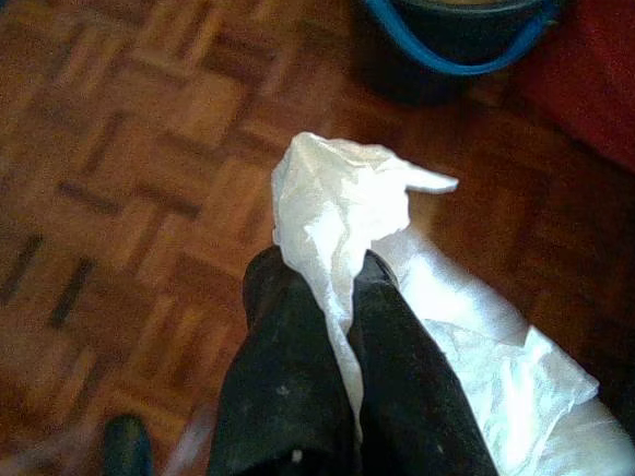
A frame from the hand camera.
The image puts the point at (58, 287) at a depth of 70.2 cm.
The camera depth at the point at (437, 153) is 80.6 cm.
Measured from the camera, the farther of the point at (141, 401) and the point at (4, 63) is the point at (4, 63).
distance from the point at (91, 270) to the point at (141, 401) is roughly 22.3 cm
The point at (115, 178) sits 75.2 cm from the camera.
The range from the camera to the point at (329, 76) is 81.4 cm.
Looking through the camera, the point at (91, 270) is about 70.8 cm away.
The distance from the point at (329, 76) to the point at (437, 153) is 24.4 cm.
